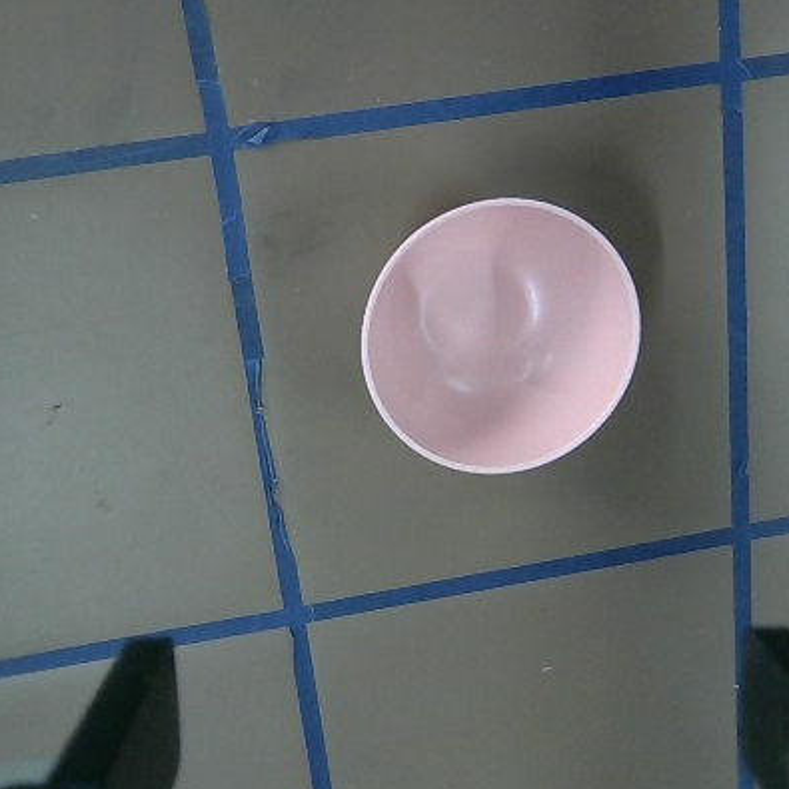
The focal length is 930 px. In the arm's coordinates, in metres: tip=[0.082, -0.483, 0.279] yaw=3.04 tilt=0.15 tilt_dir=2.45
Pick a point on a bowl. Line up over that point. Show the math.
Bowl: pixel (502, 326)
Where the gripper would land: (339, 336)
Gap right in the picture ≈ 0.076 m
Gap up in the picture ≈ 0.002 m
Picture right, in the arm's axes = (cos(yaw), sin(yaw)) = (cos(3.04), sin(3.04)) = (-0.995, 0.101)
Picture up, in the arm's axes = (-sin(yaw), cos(yaw)) = (-0.101, -0.995)
Move = gap right · picture right + gap up · picture up = 0.076 · (-0.995, 0.101) + 0.002 · (-0.101, -0.995) = (-0.076, 0.006) m
Target = tip + move = (0.082, -0.483) + (-0.076, 0.006) = (0.006, -0.477) m
Distance to move = √((-0.076)² + 0.006²) = 0.076 m
Lined up to begin with (within 0.02 m)? 0.076 ≥ 0.02, so no
